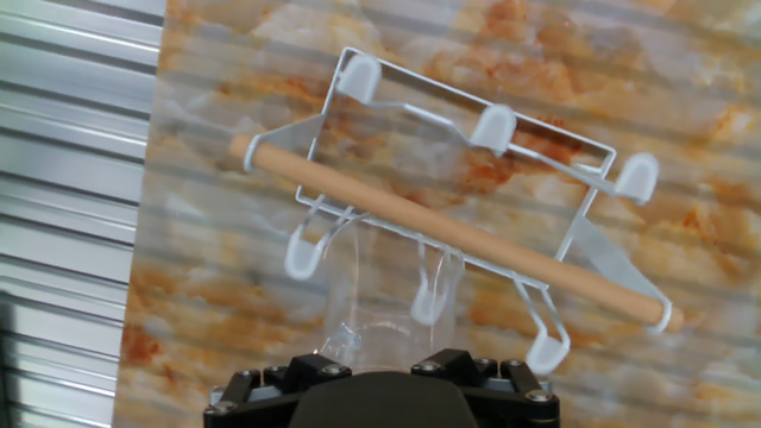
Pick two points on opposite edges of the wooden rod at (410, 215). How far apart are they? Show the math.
Physical span ≈ 22.5 cm
Edges: (255, 153), (661, 315)
Span in the image = √((661 − 255)² + (315 − 153)²) = 437 px
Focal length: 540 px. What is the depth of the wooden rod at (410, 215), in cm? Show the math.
Distance from the camera = focal length × physical span ÷ span in the image = 540 × 22.5 ÷ 437 = 27.8 cm
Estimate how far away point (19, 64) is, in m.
0.46
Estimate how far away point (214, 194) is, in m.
0.48
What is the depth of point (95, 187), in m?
0.49
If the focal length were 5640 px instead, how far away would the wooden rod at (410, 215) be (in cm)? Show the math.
Distance from the camera = focal length × physical span ÷ span in the image = 5640 × 22.5 ÷ 437 = 290.4 cm
